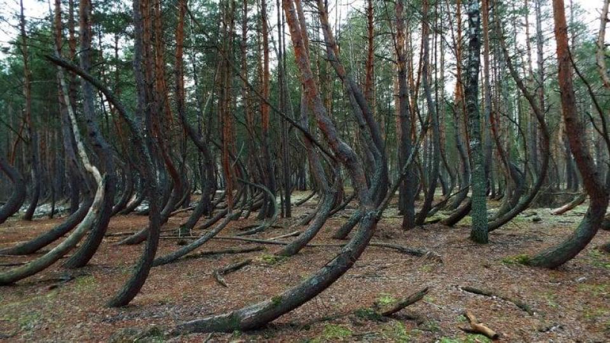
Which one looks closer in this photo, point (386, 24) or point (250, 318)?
point (250, 318)

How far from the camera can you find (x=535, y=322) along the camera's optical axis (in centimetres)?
377

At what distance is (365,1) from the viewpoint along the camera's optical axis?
1050 centimetres

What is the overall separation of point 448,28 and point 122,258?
11009 mm

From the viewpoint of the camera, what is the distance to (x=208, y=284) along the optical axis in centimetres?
547

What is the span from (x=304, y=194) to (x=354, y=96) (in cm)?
1632

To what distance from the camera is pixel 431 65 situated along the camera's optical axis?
14828 mm

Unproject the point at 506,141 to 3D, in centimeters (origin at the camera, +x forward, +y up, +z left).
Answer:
(1712, 142, -943)

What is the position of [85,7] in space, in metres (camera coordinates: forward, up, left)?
(6.38, 2.87, 3.83)

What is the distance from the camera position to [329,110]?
44.1 feet

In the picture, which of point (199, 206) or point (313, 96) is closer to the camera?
point (313, 96)

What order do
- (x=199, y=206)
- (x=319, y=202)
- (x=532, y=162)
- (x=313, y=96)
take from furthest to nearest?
1. (x=532, y=162)
2. (x=319, y=202)
3. (x=199, y=206)
4. (x=313, y=96)

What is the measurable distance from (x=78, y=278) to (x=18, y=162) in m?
27.9

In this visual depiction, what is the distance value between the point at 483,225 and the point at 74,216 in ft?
26.3

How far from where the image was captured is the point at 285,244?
7371 mm

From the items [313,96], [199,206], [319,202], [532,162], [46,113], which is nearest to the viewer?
[313,96]

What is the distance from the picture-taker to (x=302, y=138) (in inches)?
601

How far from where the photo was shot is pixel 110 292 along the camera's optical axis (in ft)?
16.0

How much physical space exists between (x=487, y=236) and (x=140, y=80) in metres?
6.93

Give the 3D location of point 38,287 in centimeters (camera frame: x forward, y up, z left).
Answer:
(517, -164, 378)

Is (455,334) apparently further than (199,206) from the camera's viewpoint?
No

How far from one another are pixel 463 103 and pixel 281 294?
11299 millimetres

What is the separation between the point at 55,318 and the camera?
402 centimetres
